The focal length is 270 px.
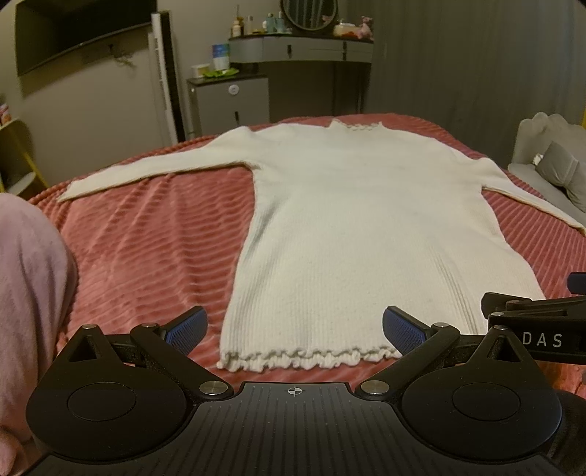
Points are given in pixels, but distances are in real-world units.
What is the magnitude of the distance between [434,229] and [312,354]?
226mm

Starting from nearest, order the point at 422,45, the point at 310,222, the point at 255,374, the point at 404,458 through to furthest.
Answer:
the point at 404,458, the point at 255,374, the point at 310,222, the point at 422,45

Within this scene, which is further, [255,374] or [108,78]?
[108,78]

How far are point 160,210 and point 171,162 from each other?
0.14 meters

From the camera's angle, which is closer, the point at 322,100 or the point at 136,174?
the point at 136,174

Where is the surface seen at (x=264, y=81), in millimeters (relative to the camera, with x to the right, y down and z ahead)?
(-159, -845, 1286)

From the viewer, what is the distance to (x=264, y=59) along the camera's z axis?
1224mm

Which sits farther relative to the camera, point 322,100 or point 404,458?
point 322,100

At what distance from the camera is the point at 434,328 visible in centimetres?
9.8

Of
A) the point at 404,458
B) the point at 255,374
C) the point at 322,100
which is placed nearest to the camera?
the point at 404,458

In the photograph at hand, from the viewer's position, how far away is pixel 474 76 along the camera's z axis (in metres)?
0.94

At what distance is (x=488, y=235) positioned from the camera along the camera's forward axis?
12.26 inches

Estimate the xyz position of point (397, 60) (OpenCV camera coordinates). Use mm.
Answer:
(622, -1075, 1309)

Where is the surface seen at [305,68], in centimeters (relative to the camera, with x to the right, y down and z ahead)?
(8.1, -121.9, 168.0)

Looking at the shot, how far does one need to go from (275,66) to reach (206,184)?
63.13 inches

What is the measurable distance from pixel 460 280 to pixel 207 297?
0.26 m

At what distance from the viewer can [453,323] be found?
0.715 ft

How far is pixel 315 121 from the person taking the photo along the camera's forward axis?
0.65 meters

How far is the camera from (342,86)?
5.982ft

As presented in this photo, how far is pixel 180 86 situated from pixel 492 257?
62.71 inches

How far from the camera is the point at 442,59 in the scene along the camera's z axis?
1.04 metres

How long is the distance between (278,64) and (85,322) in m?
1.86

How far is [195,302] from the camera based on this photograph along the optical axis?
237 millimetres
